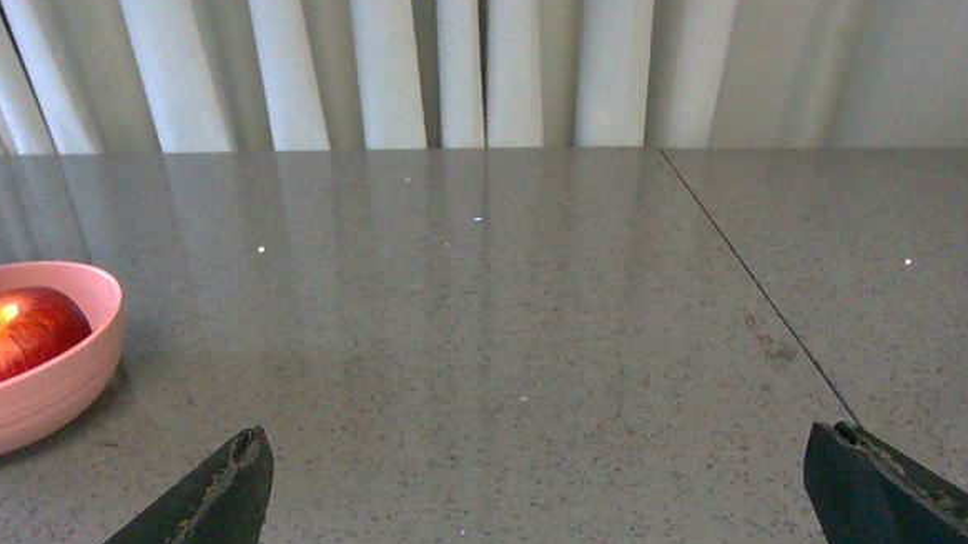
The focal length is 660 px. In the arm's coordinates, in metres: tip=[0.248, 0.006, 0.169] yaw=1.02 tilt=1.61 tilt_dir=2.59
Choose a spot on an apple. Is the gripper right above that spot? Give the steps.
Apple: at (4, 335)
Going straight down, the gripper lands: below the picture
Gap right in the picture ≈ -0.231 m
Gap up in the picture ≈ 0.189 m
Picture right, in the arm's axes = (cos(yaw), sin(yaw)) = (cos(1.02), sin(1.02)) = (0.523, 0.852)
Picture up, in the arm's axes = (-sin(yaw), cos(yaw)) = (-0.852, 0.523)
Move = gap right × picture right + gap up × picture up = -0.231 × (0.523, 0.852) + 0.189 × (-0.852, 0.523) = (-0.282, -0.098) m
New position = tip + move = (0.248, 0.006) + (-0.282, -0.098) = (-0.034, -0.092) m
Length of the move = √((-0.282)² + (-0.098)²) = 0.299 m
Lined up (within 0.02 m)? 0.299 ≥ 0.02, so no
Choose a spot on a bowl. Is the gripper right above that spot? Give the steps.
Bowl: at (0, 418)
Going straight down, the gripper lands: below the picture
Gap right in the picture ≈ -0.213 m
Gap up in the picture ≈ 0.148 m
Picture right, in the arm's axes = (cos(yaw), sin(yaw)) = (cos(1.02), sin(1.02)) = (0.523, 0.852)
Picture up, in the arm's axes = (-sin(yaw), cos(yaw)) = (-0.852, 0.523)
Move = gap right × picture right + gap up × picture up = -0.213 × (0.523, 0.852) + 0.148 × (-0.852, 0.523) = (-0.237, -0.104) m
New position = tip + move = (0.248, 0.006) + (-0.237, -0.104) = (0.011, -0.098) m
Length of the move = √((-0.237)² + (-0.104)²) = 0.259 m
Lined up (within 0.02 m)? 0.259 ≥ 0.02, so no
